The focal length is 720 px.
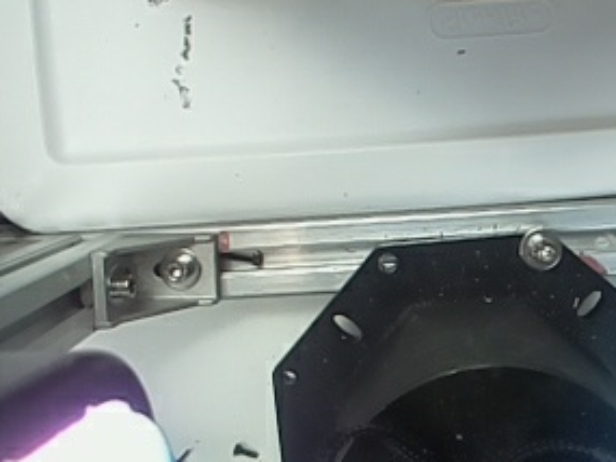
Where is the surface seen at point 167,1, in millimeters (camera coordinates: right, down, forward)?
(-55, -89, 276)

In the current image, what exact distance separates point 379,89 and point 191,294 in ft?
0.344

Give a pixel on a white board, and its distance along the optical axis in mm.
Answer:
(504, 96), 262 mm

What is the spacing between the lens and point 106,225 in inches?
11.21

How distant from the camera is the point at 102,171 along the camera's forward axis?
0.928 feet

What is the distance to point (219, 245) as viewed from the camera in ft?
0.919

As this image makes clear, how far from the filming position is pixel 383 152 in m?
0.269

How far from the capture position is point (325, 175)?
0.895ft

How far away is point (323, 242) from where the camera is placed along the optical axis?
0.902ft

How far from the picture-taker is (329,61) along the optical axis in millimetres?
270

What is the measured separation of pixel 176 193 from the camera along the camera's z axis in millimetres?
280

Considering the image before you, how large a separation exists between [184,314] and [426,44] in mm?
140

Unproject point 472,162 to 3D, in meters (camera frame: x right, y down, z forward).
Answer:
(0.061, -0.025, 0.265)

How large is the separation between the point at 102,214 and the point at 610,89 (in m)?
0.200

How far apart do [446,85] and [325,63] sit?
1.85 inches
